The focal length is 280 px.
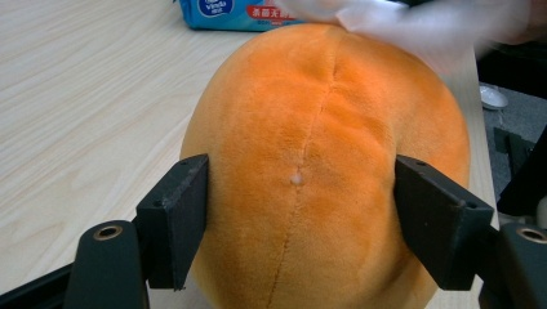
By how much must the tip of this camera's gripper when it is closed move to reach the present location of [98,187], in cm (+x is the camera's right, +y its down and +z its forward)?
(-11.6, 1.2, 5.6)

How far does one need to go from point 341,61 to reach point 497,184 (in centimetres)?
126.7

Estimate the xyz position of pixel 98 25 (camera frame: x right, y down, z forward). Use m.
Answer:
(-0.187, -0.139, 0.296)

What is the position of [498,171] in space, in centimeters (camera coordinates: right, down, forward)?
(88.3, 6.7, 108.9)

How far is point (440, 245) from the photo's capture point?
70 mm

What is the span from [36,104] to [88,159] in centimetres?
7.6

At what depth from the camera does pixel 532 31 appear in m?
0.200

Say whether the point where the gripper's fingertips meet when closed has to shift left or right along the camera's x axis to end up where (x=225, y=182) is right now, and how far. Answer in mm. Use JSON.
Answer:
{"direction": "left", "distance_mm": 24}

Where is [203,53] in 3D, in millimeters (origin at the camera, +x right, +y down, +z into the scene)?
(-70, -101, 278)

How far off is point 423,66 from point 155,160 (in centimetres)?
16.3

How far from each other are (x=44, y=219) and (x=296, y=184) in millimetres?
154

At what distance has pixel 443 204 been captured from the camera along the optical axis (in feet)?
0.228

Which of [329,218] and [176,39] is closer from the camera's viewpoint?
[329,218]

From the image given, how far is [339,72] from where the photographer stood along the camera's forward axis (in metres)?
0.092

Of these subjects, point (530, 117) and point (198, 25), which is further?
point (530, 117)

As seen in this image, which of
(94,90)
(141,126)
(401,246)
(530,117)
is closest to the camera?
(401,246)

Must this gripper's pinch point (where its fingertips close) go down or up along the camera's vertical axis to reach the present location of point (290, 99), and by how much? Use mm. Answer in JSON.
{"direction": "up", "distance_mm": 25}

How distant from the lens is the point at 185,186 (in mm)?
74

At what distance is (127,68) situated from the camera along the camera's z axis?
251mm

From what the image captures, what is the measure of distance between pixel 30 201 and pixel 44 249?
3.5 cm

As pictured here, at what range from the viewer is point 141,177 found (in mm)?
177

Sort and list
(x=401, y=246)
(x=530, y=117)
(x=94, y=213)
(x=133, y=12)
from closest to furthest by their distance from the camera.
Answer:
(x=401, y=246)
(x=94, y=213)
(x=133, y=12)
(x=530, y=117)

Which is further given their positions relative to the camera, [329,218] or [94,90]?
[94,90]

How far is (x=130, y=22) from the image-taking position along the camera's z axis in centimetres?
30.7

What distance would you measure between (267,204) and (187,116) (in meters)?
0.158

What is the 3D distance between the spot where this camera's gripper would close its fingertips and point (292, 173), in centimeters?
3.3

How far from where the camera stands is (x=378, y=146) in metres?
0.086
